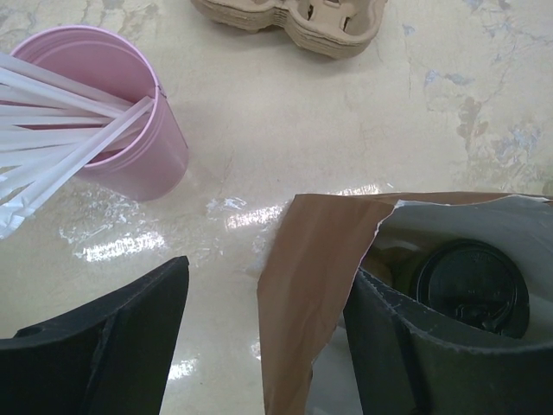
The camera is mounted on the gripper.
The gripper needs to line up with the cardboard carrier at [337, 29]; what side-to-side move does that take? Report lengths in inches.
Right by 3in.
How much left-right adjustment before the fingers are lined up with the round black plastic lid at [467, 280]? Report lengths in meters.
Right by 0.15m.
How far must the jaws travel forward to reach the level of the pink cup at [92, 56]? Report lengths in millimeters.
190mm.
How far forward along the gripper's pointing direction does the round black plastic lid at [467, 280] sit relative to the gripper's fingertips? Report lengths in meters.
0.05m.
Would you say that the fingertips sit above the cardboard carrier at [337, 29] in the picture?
No.
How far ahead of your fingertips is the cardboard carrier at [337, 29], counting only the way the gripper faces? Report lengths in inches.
12in.
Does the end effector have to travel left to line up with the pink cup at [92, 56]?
Yes.
